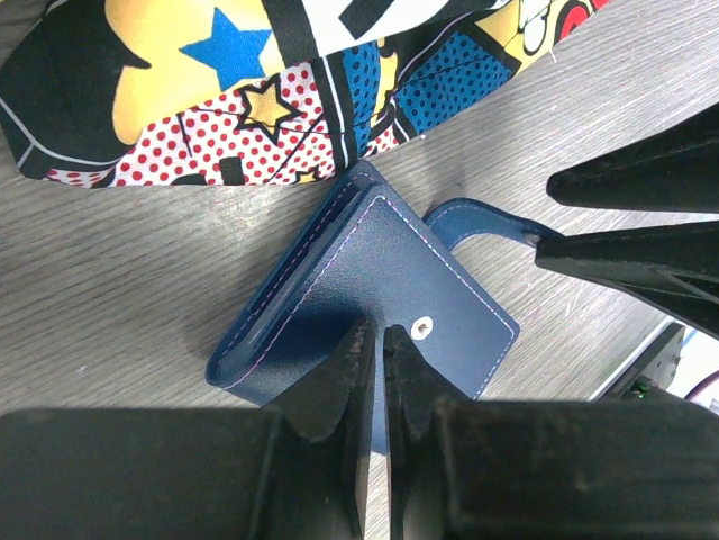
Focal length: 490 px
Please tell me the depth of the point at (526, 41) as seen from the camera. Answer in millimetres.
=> It's 176 millimetres away.
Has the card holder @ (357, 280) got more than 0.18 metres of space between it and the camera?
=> Nope
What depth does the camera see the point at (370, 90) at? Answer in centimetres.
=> Depth: 12.5 centimetres.
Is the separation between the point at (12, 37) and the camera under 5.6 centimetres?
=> Nope
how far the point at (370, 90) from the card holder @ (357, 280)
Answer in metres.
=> About 0.051 metres.
